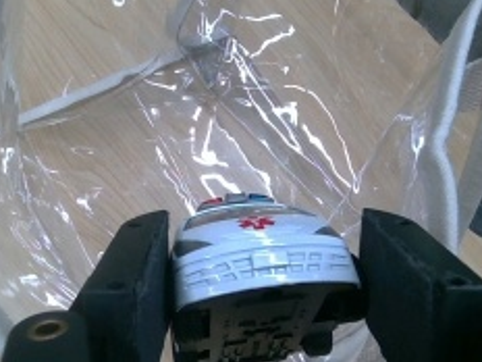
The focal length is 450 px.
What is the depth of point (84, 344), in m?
0.061
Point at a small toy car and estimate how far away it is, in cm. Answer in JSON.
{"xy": [266, 279], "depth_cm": 8.4}
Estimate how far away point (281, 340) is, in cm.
10.0
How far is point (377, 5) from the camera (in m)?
0.394
